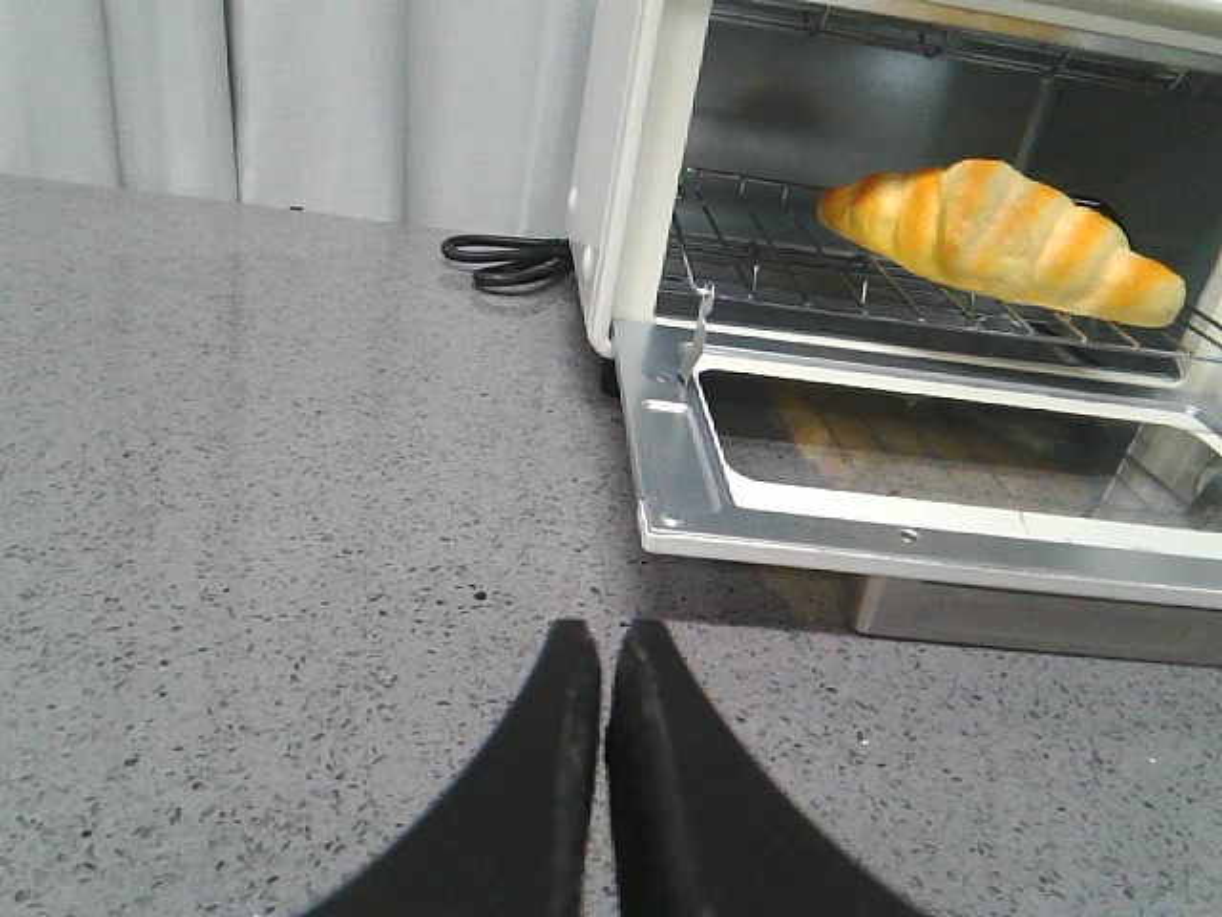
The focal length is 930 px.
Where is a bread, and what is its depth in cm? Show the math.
Position in the image: (978, 228)
Endpoints: (990, 295), (1020, 175)
Apparent size = √((1020 − 990)² + (295 − 175)²) = 124 px
Real size ≈ 5.2 cm
Depth = focal length × real size ÷ apparent size = 930 × 5.2 ÷ 124 = 39.0 cm
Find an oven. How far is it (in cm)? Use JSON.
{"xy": [1003, 459], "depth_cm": 43.5}
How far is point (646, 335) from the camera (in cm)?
39.9
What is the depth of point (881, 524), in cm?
29.4
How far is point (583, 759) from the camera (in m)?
0.088
